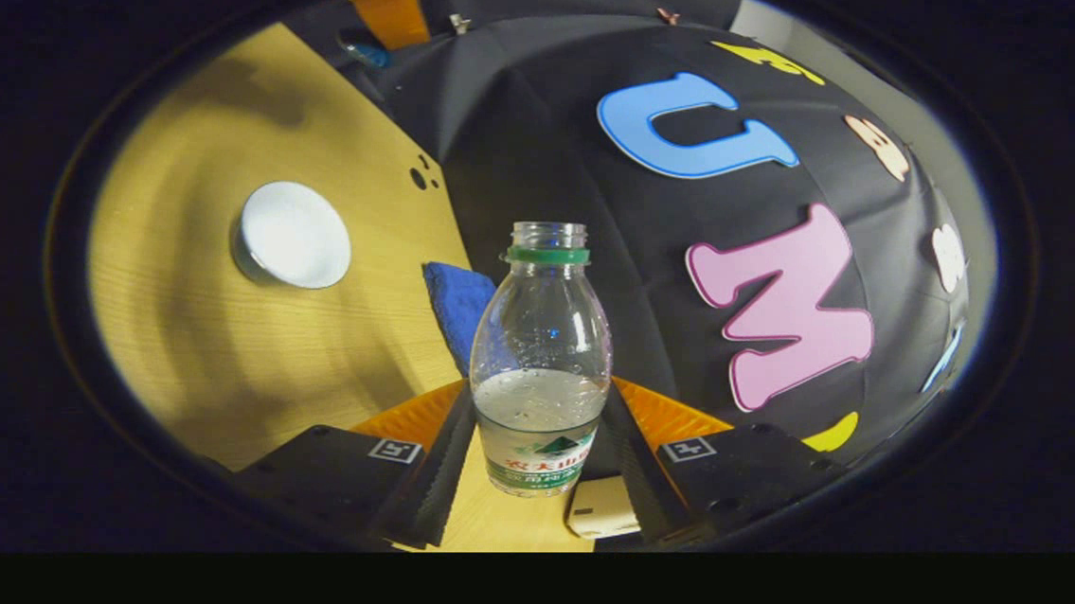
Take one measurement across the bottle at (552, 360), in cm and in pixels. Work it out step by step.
True size: about 5.8 cm
Opposite edges: (472, 355), (611, 364)
Apparent size = sqrt((611 - 472)^2 + (364 - 355)^2) = 139 px
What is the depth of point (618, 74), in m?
0.541
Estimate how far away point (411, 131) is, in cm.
63.4
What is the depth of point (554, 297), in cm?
11.8
